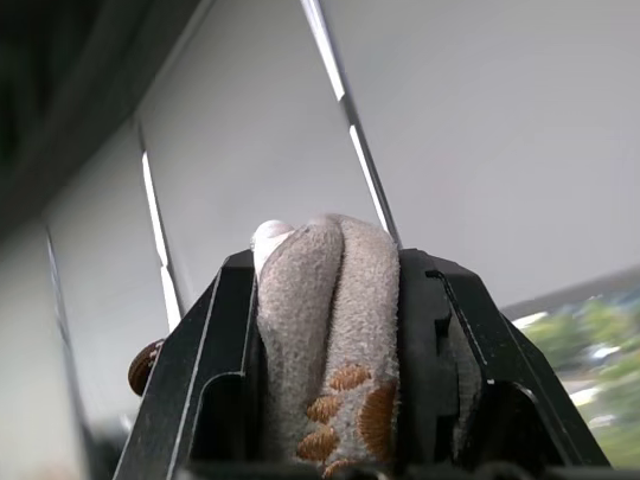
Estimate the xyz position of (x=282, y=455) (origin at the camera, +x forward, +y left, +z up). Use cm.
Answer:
(6.2, 0.5, -2.9)

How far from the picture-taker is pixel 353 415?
6.2 cm

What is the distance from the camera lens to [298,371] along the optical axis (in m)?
0.064

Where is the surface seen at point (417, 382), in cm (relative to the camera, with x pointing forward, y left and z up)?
(6.6, -1.4, -2.0)

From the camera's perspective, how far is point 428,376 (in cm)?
6.5

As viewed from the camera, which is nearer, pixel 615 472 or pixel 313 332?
pixel 615 472

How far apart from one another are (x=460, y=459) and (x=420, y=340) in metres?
0.017

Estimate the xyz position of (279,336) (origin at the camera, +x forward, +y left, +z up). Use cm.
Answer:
(6.6, 0.6, -1.4)

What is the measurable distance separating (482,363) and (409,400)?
12 mm

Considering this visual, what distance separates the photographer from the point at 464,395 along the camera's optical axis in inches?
2.50

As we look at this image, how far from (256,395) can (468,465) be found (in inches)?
1.22

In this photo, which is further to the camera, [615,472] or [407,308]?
[407,308]

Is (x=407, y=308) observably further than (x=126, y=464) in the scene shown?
Yes

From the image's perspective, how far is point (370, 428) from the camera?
62 mm

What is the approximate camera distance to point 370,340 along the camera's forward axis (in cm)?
6.8

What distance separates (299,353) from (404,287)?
0.074 feet

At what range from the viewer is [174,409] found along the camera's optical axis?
0.056 meters

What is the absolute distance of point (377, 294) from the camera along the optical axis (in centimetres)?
7.3

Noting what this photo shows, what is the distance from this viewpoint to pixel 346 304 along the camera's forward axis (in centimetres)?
7.2

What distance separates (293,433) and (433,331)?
0.083ft

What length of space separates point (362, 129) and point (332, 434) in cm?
119.7
